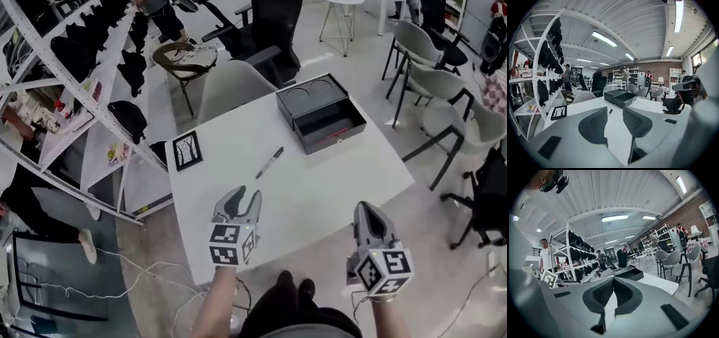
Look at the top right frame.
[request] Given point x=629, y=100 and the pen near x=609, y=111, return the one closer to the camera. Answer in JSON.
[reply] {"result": "pen near x=609, y=111"}
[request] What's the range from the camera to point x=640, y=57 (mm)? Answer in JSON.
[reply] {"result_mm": 3593}
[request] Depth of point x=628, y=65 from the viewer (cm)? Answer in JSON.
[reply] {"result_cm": 489.0}
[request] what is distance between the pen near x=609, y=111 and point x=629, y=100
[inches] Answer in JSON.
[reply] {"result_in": 6.3}
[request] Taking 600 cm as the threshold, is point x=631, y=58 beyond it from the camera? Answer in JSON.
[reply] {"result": false}
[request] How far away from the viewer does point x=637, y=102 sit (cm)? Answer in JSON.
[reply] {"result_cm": 42.7}
